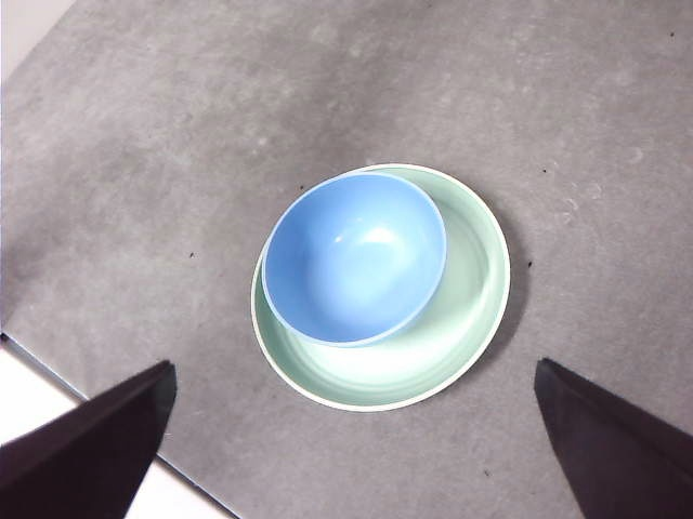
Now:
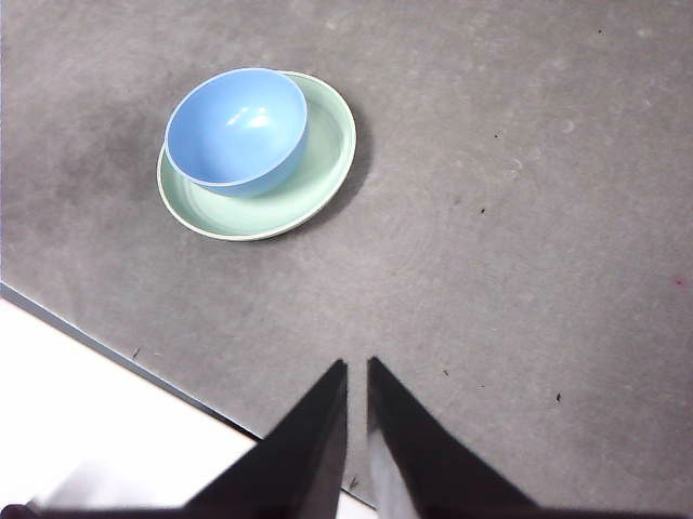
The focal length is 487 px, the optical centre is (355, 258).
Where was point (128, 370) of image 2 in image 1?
hidden
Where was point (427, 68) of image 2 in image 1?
[461, 93]
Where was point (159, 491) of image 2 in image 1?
out of view
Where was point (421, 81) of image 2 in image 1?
[455, 109]
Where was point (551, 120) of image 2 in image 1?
[614, 148]
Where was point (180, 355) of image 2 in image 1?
[187, 435]
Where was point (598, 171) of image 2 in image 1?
[676, 211]
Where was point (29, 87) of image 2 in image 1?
[57, 137]
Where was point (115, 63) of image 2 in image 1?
[137, 108]
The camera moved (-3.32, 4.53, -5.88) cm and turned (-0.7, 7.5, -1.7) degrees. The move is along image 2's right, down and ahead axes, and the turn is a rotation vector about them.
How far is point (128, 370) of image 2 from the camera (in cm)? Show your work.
In image 1: hidden, so can't triangulate
Depth ≈ 42.5 cm
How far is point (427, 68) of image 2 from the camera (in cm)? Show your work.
In image 1: (461, 93)
Lens distortion: small
Without the rotation = (461, 93) rotated by (0.7, -7.5, 1.7) degrees = (401, 92)
Shift in x = 401 − 427 = -26 px
Pixels from centre = 401 − 355 = 46 px
Depth = (focal length × move right − pixels from centre × move ahead) ÷ shift = (487 × (-3.32) − 46 × (-5.88)) ÷ (-26) = (-1616.84 − (-270.48)) ÷ (-26) = -1346.36 ÷ (-26) = 51.8 cm
